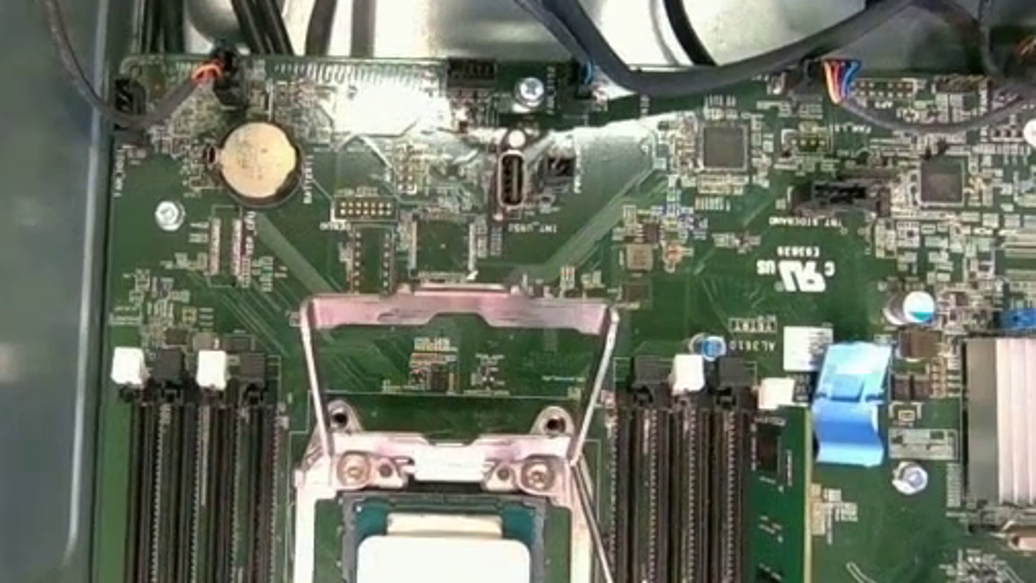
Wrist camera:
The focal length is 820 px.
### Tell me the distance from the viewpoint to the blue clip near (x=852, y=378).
0.205 meters

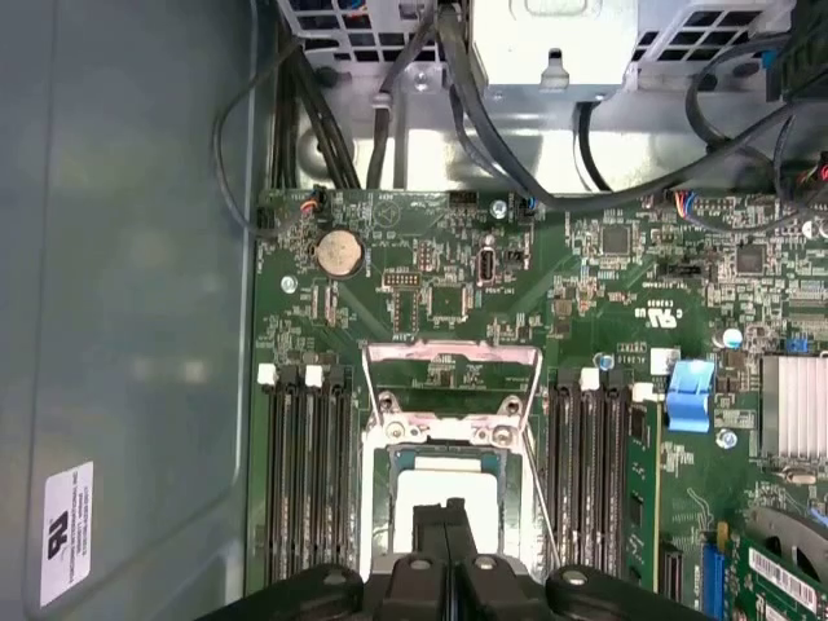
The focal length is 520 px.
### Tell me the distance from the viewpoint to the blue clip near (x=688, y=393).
0.218 meters

